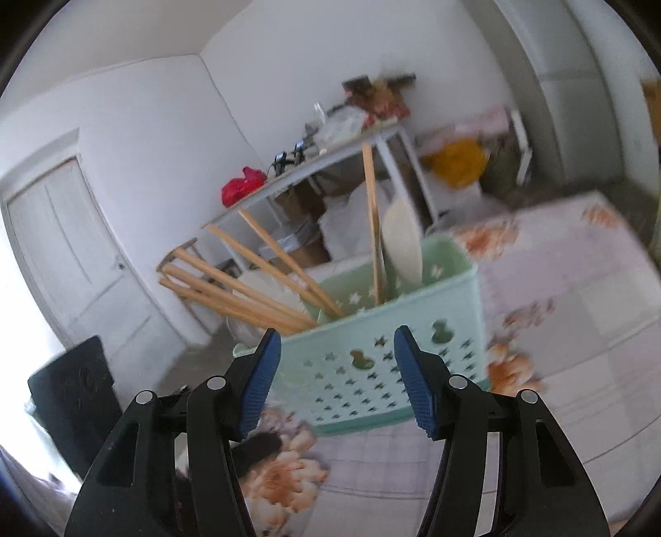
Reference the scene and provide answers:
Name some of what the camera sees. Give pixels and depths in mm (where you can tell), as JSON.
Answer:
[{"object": "panelled door", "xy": [70, 252]}, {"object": "floral tablecloth", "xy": [578, 264]}, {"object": "cluttered side table", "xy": [331, 153], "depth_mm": 881}]

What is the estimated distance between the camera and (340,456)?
0.217m

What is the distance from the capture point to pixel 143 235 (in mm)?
1468

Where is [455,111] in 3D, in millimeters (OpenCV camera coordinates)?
(914, -1246, 1533)

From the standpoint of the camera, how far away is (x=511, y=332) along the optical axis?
9.48 inches

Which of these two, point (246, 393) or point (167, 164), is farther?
point (167, 164)

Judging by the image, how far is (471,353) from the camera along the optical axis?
0.576 feet

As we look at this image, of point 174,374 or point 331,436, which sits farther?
point 174,374

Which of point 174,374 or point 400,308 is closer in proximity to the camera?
point 400,308

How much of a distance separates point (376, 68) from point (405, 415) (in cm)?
219.9

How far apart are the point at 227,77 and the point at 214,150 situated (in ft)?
3.001

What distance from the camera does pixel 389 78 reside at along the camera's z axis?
143.3cm

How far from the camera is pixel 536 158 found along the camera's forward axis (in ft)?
4.279

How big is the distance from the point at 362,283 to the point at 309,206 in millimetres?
1905

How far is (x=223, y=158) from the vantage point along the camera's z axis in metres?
2.127

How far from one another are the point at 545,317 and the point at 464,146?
4.994 ft

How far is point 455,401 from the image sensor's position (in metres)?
0.067

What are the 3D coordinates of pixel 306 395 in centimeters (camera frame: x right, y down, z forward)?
(-2.9, 11.2, 21.1)
